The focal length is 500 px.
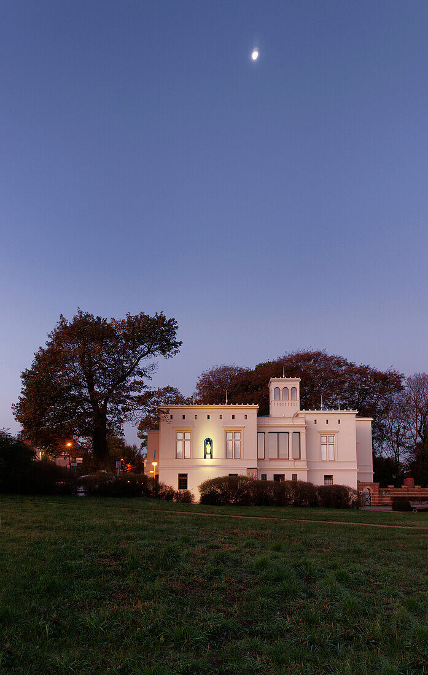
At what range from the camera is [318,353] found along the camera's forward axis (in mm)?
56062

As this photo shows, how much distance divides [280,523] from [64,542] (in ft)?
27.1

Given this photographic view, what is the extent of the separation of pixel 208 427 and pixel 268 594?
92.3 feet

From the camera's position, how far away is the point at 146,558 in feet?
27.3

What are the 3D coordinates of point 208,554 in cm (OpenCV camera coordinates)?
(-10, 384, 887)

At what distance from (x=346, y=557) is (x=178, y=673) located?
18.4ft

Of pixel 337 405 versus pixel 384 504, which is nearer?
pixel 384 504

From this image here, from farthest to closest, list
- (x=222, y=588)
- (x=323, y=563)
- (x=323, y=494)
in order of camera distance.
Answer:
(x=323, y=494)
(x=323, y=563)
(x=222, y=588)

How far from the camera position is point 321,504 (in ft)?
90.5

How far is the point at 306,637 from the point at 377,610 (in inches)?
55.8

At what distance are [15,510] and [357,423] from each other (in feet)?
105

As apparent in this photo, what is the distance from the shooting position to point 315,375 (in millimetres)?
54281

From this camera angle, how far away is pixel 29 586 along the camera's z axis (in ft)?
21.8

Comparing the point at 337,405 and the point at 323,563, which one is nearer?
the point at 323,563

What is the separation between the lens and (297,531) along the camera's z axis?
1324 centimetres

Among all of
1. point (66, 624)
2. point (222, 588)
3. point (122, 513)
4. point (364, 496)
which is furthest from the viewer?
point (364, 496)

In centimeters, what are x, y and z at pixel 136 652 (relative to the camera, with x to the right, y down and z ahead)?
(-81, 330, 525)

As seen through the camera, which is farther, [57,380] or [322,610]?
[57,380]

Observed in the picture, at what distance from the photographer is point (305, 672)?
502 cm

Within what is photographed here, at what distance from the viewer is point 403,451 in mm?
55312

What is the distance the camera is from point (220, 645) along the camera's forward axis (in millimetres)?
5539

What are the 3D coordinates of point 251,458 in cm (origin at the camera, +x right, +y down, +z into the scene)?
(257, 832, 3441)

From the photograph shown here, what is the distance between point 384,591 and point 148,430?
1320 inches
